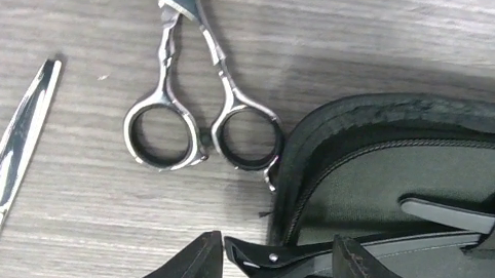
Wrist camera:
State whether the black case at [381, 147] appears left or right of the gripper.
right
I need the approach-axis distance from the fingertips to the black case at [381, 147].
0.7 in
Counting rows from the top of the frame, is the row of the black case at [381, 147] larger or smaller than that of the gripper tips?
smaller
